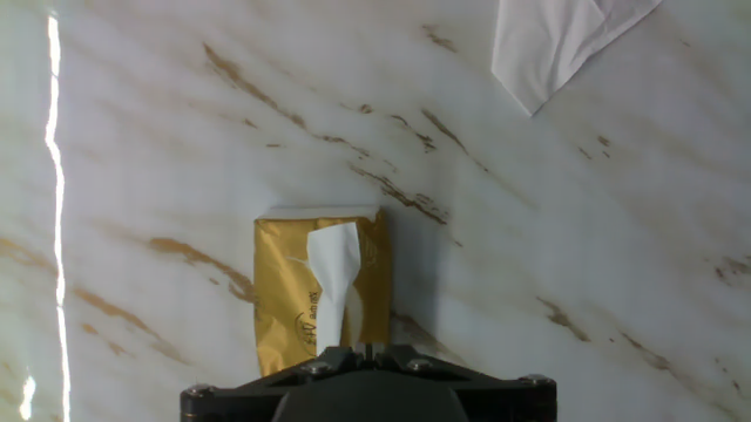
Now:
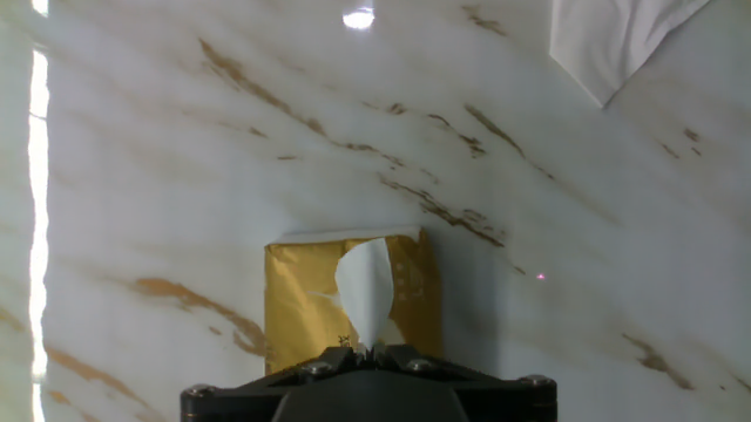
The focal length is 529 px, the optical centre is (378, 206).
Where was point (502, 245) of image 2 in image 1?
[445, 223]
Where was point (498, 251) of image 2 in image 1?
[441, 227]
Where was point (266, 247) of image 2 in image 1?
[256, 221]
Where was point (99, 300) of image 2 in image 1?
[120, 254]
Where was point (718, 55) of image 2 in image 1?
[631, 76]
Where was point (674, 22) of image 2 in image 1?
[595, 48]
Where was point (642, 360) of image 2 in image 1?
[550, 317]
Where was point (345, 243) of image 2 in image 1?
[318, 220]
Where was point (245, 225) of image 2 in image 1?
[239, 199]
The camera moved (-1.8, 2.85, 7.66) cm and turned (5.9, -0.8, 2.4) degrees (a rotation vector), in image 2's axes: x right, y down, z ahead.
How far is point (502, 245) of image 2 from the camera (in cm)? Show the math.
In image 1: (445, 223)
Lens distortion: small
With the camera's turn undone = (445, 223) rotated by (-5.9, 0.8, -2.4) degrees = (455, 275)
Parallax in x = 455 - 502 = -47 px
Pixels from centre = 455 - 378 = 77 px
Depth = (focal length × move right - pixels from centre × move ahead) / parallax = (529 × (-1.8) - 77 × 7.66) / (-47) = (-952.2 - 589.82) / (-47) = -1542.02 / (-47) = 32.8 cm
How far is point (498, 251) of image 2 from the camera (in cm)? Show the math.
In image 1: (441, 227)
Lens distortion: small
With the camera's turn undone = (441, 227) rotated by (-5.9, 0.8, -2.4) degrees = (451, 279)
Parallax in x = 451 - 498 = -47 px
Pixels from centre = 451 - 378 = 73 px
Depth = (focal length × move right - pixels from centre × move ahead) / parallax = (529 × (-1.8) - 73 × 7.66) / (-47) = (-952.2 - 559.18) / (-47) = -1511.38 / (-47) = 32.2 cm
